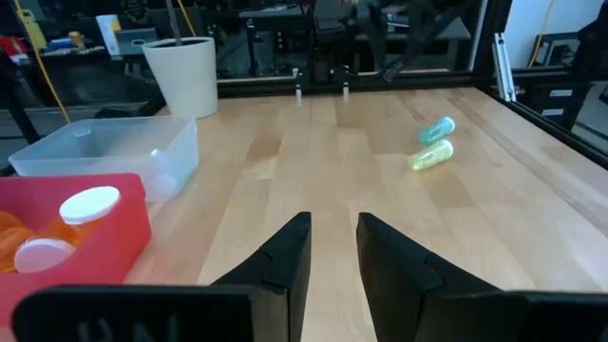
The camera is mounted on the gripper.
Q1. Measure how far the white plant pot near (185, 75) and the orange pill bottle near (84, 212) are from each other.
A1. 36.0 centimeters

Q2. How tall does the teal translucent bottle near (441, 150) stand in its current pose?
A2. 2.4 centimeters

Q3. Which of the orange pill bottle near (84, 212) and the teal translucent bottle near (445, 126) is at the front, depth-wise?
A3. The orange pill bottle

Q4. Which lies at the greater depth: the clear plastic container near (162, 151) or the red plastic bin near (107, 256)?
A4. The clear plastic container

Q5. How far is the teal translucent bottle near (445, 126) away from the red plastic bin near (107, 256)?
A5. 43.0 centimeters

